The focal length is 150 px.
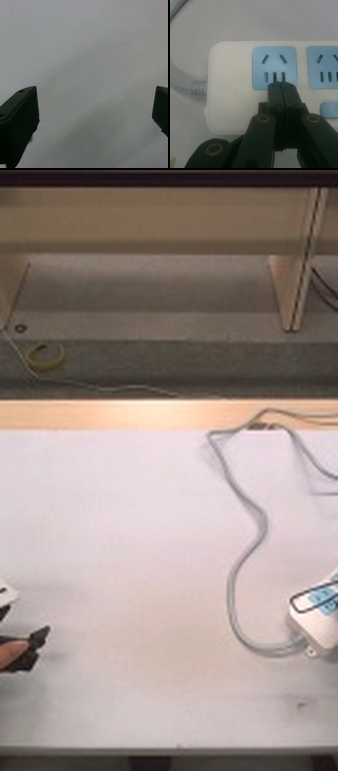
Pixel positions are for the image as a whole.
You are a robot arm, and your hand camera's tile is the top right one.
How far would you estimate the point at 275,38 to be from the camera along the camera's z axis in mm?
148

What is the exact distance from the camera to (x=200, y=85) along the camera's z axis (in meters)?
0.122

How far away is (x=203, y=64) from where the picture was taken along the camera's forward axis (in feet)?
0.479

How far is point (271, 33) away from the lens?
0.489ft

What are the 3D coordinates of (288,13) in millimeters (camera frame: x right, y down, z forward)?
(35, -72, 152)

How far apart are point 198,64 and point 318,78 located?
107mm

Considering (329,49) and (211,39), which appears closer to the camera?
(329,49)

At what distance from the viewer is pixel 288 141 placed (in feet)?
0.254

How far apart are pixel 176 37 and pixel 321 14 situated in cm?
14.6

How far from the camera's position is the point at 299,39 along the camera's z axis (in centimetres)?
14.7

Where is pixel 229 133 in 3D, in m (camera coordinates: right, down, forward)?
(-0.017, 0.034, 0.108)

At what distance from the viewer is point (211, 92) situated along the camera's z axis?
0.369ft

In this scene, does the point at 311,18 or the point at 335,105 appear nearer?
the point at 335,105

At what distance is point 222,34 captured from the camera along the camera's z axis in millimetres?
150

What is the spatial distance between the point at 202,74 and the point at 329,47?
0.112 metres

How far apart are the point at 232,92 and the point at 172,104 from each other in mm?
65

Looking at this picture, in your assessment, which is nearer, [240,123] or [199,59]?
[240,123]

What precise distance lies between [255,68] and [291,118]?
0.050m

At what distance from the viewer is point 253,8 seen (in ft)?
0.504

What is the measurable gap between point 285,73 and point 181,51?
0.332ft

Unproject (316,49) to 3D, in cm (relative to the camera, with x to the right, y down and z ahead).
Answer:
(4.8, -2.7, 11.3)
